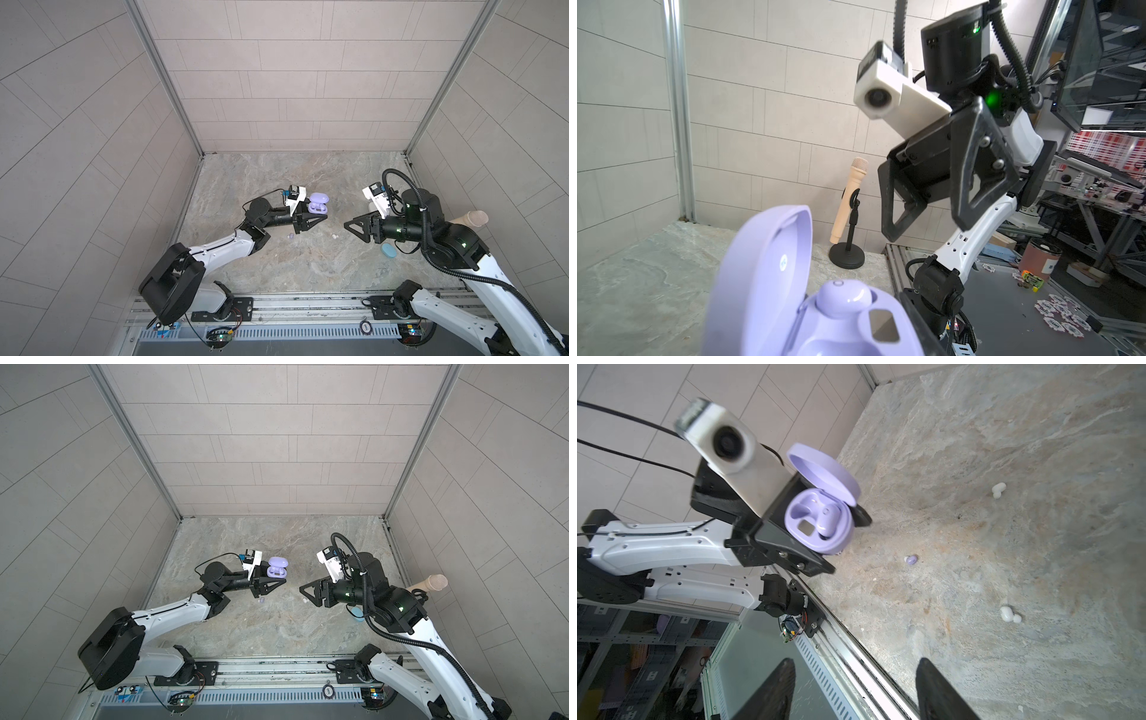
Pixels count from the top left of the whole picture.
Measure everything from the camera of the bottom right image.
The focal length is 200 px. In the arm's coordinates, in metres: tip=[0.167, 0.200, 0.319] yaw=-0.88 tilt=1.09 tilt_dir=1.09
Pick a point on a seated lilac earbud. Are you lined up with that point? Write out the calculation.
Seated lilac earbud: pixel (828, 518)
Where the gripper would land if it went straight down: (965, 669)
Error right in the image ≈ -0.012 m
Error up in the image ≈ 0.085 m
Image right, in the arm's axes = (cos(yaw), sin(yaw)) = (cos(-0.88), sin(-0.88)) = (0.637, -0.771)
Image up, in the arm's axes = (-sin(yaw), cos(yaw)) = (0.771, 0.637)
Move = error right · image right + error up · image up = -0.012 · (0.637, -0.771) + 0.085 · (0.771, 0.637) = (0.058, 0.063) m
New position = tip + move = (0.167, 0.200) + (0.058, 0.063) = (0.225, 0.263) m
Distance to move = √(0.058² + 0.063²) = 0.086 m
Lined up (within 0.02 m)? 0.086 ≥ 0.02, so no
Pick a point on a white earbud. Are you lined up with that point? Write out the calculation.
White earbud: pixel (1010, 614)
Where the gripper would land if it went straight down: (965, 669)
Error right in the image ≈ 0.080 m
Error up in the image ≈ 0.067 m
Image right, in the arm's axes = (cos(yaw), sin(yaw)) = (cos(-0.88), sin(-0.88)) = (0.637, -0.771)
Image up, in the arm's axes = (-sin(yaw), cos(yaw)) = (0.771, 0.637)
Move = error right · image right + error up · image up = 0.080 · (0.637, -0.771) + 0.067 · (0.771, 0.637) = (0.103, -0.019) m
New position = tip + move = (0.167, 0.200) + (0.103, -0.019) = (0.270, 0.181) m
Distance to move = √(0.103² + (-0.019)²) = 0.105 m
Lined up (within 0.02 m)? 0.105 ≥ 0.02, so no
